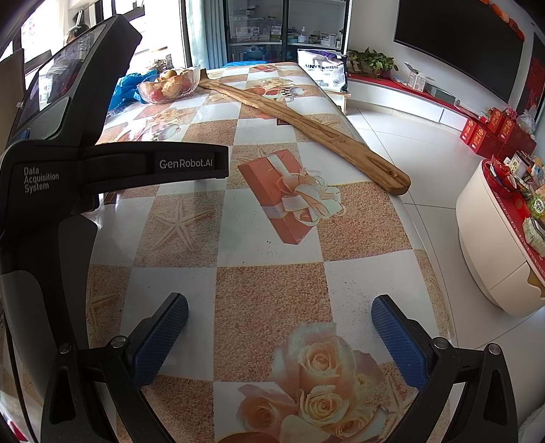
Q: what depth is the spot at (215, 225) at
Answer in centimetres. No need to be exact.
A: 15
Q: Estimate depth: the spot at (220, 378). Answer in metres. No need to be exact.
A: 0.09
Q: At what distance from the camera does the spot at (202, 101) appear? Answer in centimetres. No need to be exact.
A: 31
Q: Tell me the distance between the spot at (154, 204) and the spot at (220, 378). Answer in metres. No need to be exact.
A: 0.14
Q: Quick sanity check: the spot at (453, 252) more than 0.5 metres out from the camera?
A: yes
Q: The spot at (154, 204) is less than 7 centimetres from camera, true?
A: no
